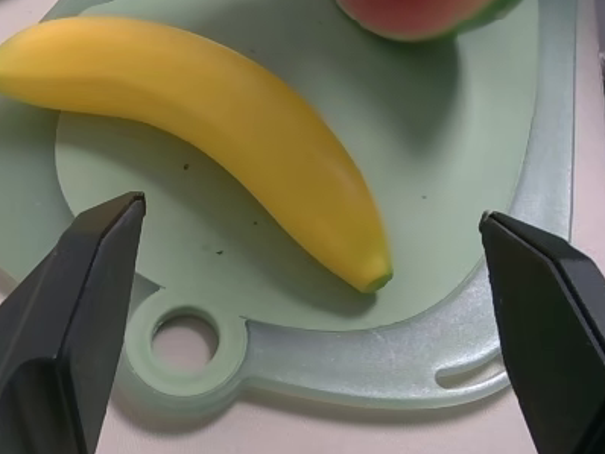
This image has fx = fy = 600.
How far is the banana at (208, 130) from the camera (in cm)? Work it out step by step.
Real span ≈ 13.1 cm
Endpoints: (9, 39), (374, 206)
Span in pixels = √((374 - 9)² + (206 - 39)²) = 401 px
Distance from the camera = focal length × real span / span in pixels = 600 × 13.1 / 401 = 19.6 cm
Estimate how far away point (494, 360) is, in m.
0.173
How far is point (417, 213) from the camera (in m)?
0.202
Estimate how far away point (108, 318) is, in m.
0.101
